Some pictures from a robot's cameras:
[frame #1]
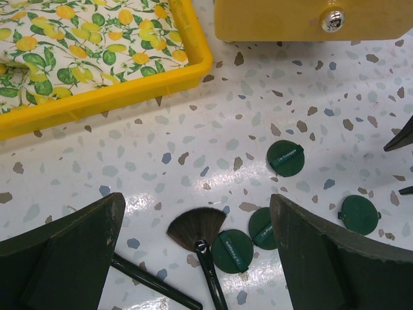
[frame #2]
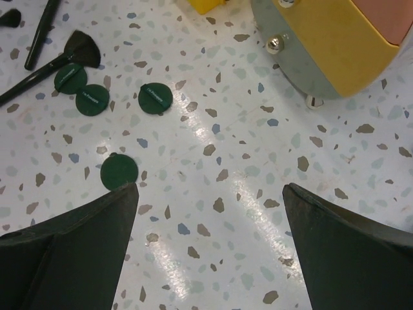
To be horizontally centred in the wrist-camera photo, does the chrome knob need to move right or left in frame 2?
Left

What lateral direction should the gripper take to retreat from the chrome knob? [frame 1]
Left

